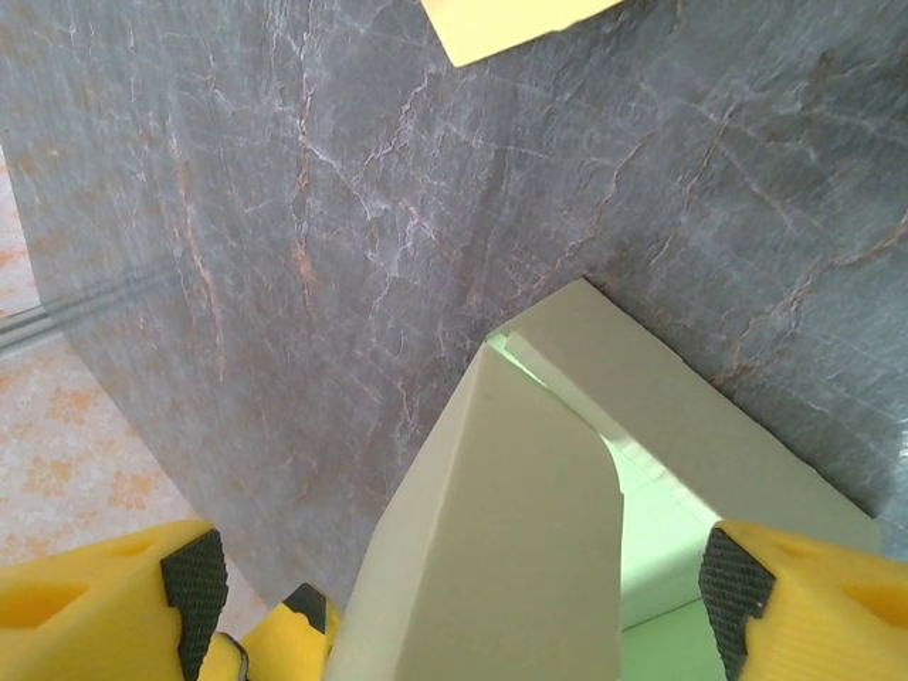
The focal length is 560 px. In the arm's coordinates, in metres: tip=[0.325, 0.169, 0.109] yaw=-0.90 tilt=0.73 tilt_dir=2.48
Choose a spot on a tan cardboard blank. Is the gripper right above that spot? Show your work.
Tan cardboard blank: at (487, 580)
Spot straight below the gripper: (683, 317)
Gap right in the image ≈ 0.002 m
Gap up in the image ≈ -0.015 m
Image right, in the arm's axes = (cos(yaw), sin(yaw)) = (cos(-0.90), sin(-0.90)) = (0.622, -0.783)
Image up, in the arm's axes = (-sin(yaw), cos(yaw)) = (0.783, 0.622)
Move = gap right × image right + gap up × image up = 0.002 × (0.622, -0.783) + (-0.015) × (0.783, 0.622) = (-0.011, -0.011) m
Target = tip + move = (0.325, 0.169) + (-0.011, -0.011) = (0.314, 0.158) m
Length of the move = √((-0.011)² + (-0.011)²) = 0.016 m
Lined up (within 0.02 m)? 0.016 < 0.02, so yes
